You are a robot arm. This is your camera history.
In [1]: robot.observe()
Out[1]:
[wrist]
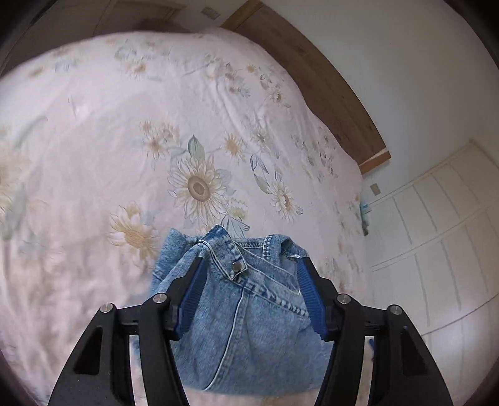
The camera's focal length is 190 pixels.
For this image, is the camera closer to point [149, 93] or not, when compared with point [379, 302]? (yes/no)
yes
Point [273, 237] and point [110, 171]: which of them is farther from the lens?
point [273, 237]
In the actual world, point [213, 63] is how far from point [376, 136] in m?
1.484 m
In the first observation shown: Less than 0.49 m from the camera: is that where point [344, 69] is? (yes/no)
no
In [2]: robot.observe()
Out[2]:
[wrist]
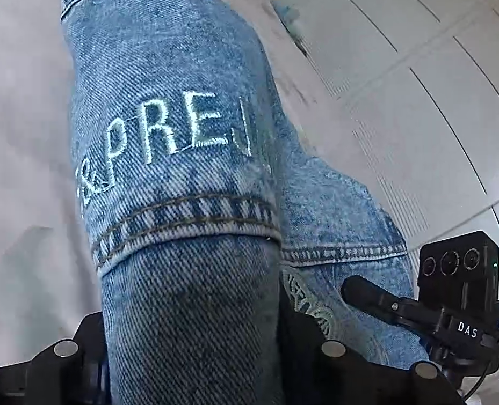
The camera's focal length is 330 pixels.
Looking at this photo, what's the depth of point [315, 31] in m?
1.728 m
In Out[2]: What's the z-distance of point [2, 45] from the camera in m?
0.178 m
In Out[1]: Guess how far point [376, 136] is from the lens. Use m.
1.380 m
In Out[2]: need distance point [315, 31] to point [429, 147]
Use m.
0.944 m
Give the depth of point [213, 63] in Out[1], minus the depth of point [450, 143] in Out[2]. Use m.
-0.621 m
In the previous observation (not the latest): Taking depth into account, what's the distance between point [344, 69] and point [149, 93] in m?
1.449 m
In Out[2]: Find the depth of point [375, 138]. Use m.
1.482 m
